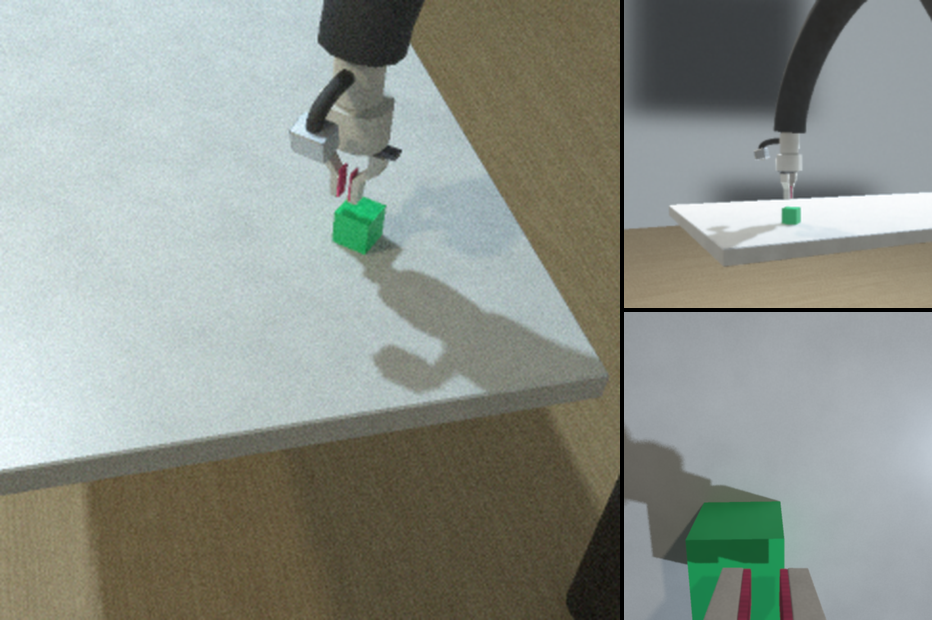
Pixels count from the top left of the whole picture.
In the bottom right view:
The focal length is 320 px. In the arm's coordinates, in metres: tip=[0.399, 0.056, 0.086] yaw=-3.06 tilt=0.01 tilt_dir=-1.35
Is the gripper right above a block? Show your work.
Block: pixel (736, 547)
Spot straight below the gripper: (765, 556)
Offset right in the picture ≈ -0.010 m
Offset up in the picture ≈ 0.004 m
Picture right, in the arm's axes = (cos(yaw), sin(yaw)) = (cos(-3.06), sin(-3.06)) = (-0.997, -0.082)
Picture up, in the arm's axes = (-sin(yaw), cos(yaw)) = (0.082, -0.997)
Move = offset right * picture right + offset up * picture up = -0.010 * (-0.997, -0.082) + 0.004 * (0.082, -0.997) = (0.010, -0.003) m
New position = tip + move = (0.399, 0.056) + (0.010, -0.003) = (0.409, 0.053) m
Length of the move = sqrt(0.010^2 + (-0.003)^2) = 0.010 m
Lined up (within 0.02 m)? 0.010 < 0.02, so yes
